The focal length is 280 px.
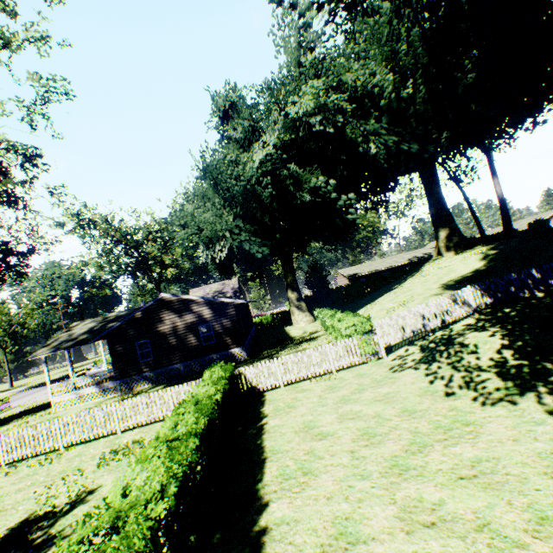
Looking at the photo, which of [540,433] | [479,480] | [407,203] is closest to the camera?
[479,480]

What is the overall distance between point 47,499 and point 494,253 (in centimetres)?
2970

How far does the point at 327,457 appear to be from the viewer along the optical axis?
6.77 m

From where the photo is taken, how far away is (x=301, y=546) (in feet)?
15.0

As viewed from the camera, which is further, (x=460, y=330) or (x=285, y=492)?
(x=460, y=330)

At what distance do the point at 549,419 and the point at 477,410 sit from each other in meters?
1.34

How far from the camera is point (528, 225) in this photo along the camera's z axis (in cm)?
2595

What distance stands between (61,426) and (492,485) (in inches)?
610

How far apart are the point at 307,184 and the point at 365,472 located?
1982 centimetres

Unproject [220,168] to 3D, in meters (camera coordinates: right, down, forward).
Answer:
(-4.27, -8.24, 21.17)

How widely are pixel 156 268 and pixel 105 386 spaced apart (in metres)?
21.3

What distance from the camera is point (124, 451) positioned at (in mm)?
10203

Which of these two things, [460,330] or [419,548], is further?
[460,330]

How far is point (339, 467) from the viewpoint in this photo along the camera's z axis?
6270 mm

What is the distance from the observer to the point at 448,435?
6414 millimetres

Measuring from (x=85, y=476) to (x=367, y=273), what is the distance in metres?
55.6

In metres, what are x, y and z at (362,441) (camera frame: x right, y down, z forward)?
(2.18, 4.20, 7.02)

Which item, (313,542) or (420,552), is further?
(313,542)

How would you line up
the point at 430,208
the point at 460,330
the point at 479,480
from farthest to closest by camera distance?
the point at 430,208 → the point at 460,330 → the point at 479,480

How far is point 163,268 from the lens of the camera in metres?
41.1

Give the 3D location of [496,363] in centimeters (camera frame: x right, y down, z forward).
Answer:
(756, 298, 950)

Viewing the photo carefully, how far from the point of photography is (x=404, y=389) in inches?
369

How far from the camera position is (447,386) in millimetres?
8758
